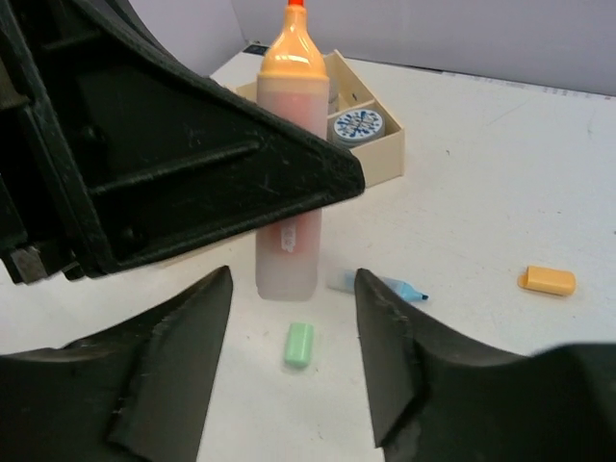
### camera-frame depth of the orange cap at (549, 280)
About 0.348m

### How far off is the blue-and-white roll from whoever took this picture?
About 0.448m

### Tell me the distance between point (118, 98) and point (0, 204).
About 0.042m

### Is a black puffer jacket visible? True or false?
False

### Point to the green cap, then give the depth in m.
(299, 344), 0.359m

